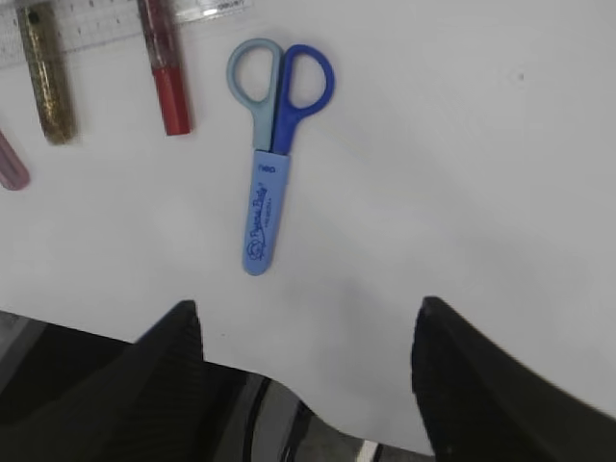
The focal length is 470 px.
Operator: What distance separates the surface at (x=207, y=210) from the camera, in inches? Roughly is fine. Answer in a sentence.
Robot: The distance from the camera to the surface at (x=207, y=210) is 10 in.
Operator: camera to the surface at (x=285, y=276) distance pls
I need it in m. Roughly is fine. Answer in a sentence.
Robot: Along the camera's viewing axis, the surface at (x=285, y=276) is 0.27 m out.
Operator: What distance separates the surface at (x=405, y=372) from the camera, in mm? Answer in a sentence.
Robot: In this image, the depth of the surface at (x=405, y=372) is roughly 274 mm.
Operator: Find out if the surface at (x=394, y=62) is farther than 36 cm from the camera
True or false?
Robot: False
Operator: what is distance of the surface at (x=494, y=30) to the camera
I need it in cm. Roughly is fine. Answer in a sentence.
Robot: Relative to the camera, the surface at (x=494, y=30) sits at a depth of 23 cm.
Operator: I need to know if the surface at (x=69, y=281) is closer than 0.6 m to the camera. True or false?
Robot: True
